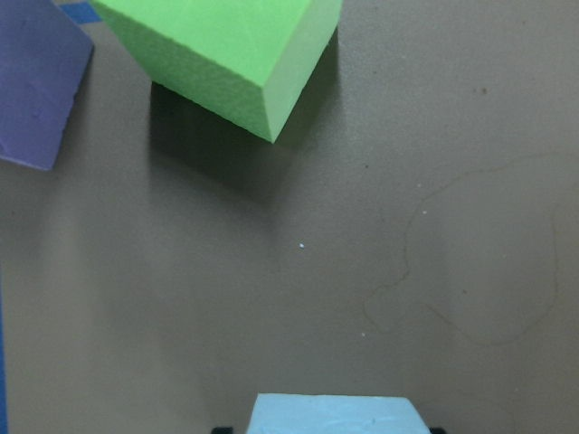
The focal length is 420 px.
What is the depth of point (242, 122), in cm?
16.7
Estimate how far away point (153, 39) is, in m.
0.125
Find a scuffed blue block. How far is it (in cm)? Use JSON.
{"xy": [278, 413], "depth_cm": 14.8}
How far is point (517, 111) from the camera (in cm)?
17.4
